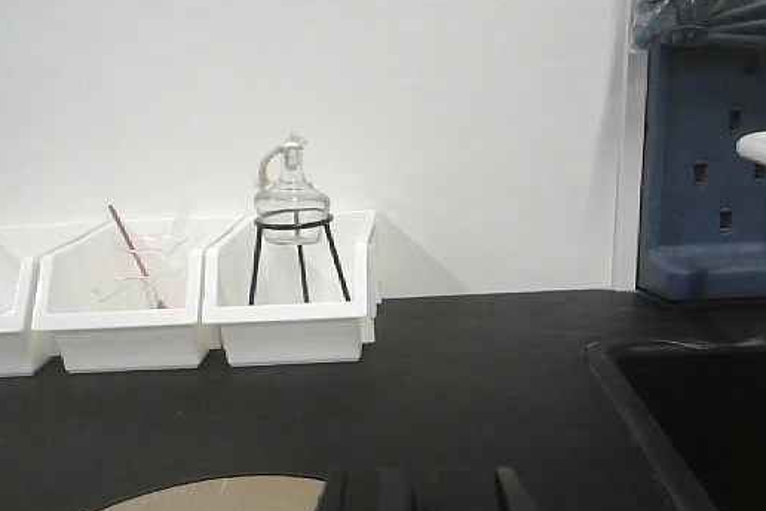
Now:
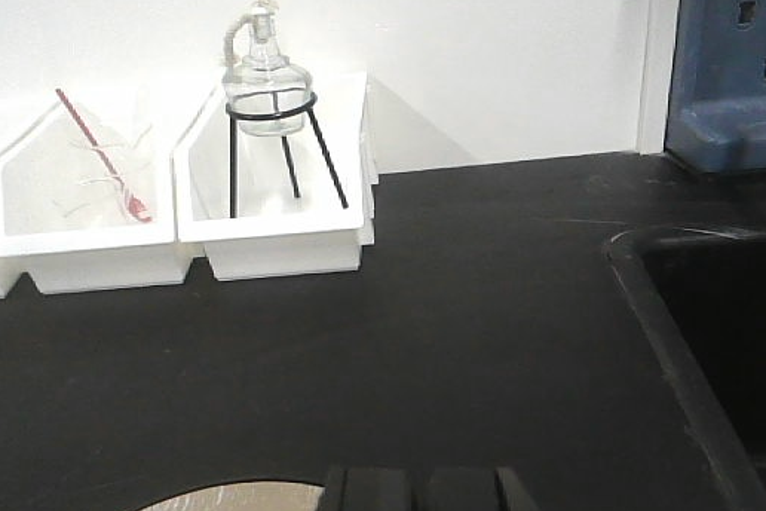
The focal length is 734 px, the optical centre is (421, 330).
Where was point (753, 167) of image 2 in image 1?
[713, 296]
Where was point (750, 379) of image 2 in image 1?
[725, 491]
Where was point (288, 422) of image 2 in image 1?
[286, 464]
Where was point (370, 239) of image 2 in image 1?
[371, 338]
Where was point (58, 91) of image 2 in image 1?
[110, 207]
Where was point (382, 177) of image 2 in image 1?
[385, 300]
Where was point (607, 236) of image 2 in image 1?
[584, 343]
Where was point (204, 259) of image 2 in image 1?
[219, 350]
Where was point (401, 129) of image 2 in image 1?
[404, 260]
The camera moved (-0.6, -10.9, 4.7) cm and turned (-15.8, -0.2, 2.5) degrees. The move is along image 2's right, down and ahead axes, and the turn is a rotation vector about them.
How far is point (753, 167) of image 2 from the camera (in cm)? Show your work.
Match in image 1: (713, 296)
Lens distortion: small
With the camera's turn undone = (713, 296) rotated by (15.8, 0.2, -2.5) degrees = (726, 71)
Parallax in y = 71 - 167 = -96 px
Pixels from centre = 71 - 330 = -259 px
Depth = (focal length * move down - pixels from centre * move ahead) / parallax = (734 * (-10.9) - (-259) * 4.7) / (-96) = (-8000.6 - (-1217.3)) / (-96) = -6783.3 / (-96) = 70.7 cm
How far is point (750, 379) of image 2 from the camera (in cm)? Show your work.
Match in image 1: (725, 491)
Lens distortion: small
With the camera's turn undone = (725, 491) rotated by (15.8, 0.2, -2.5) degrees = (724, 273)
Parallax in y = 273 - 379 = -106 px
Pixels from centre = 273 - 330 = -57 px
Depth = (focal length * move down - pixels from centre * move ahead) / parallax = (734 * (-10.9) - (-57) * 4.7) / (-106) = (-8000.6 - (-267.9)) / (-106) = -7732.7 / (-106) = 73.0 cm
